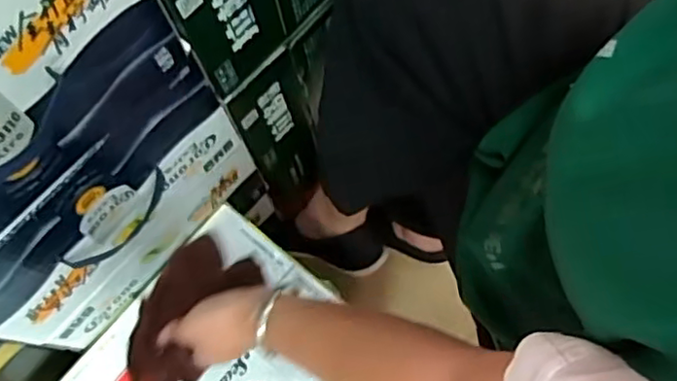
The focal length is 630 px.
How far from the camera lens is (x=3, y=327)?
0.540 metres

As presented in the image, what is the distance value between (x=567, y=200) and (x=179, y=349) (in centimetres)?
39.1

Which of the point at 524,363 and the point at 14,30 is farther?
the point at 14,30

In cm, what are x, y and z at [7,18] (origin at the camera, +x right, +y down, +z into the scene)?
(-16.8, -8.7, 34.2)

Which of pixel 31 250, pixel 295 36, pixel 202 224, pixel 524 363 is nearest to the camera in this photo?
pixel 524 363

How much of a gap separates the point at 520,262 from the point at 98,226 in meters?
0.356

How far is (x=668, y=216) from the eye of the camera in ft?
0.591

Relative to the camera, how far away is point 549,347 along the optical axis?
0.763 ft

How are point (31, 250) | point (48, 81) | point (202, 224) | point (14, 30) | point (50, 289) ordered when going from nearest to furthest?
point (14, 30), point (48, 81), point (31, 250), point (50, 289), point (202, 224)

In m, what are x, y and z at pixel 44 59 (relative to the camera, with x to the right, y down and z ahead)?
(-0.167, -0.074, 0.381)

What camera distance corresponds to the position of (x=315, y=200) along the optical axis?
2.840 ft

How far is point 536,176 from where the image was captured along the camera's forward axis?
418mm

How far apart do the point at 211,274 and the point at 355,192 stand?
0.540 ft

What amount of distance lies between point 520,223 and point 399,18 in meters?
0.217

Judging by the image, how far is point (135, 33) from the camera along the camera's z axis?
0.430 metres

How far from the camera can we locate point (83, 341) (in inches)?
26.54

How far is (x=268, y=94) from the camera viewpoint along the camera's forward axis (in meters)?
0.673

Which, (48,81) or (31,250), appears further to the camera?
(31,250)

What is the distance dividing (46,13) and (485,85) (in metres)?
0.314

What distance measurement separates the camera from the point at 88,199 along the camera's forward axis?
1.690ft

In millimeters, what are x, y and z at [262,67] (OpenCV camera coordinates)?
(-72, -117, 621)

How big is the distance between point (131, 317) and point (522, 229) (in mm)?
483
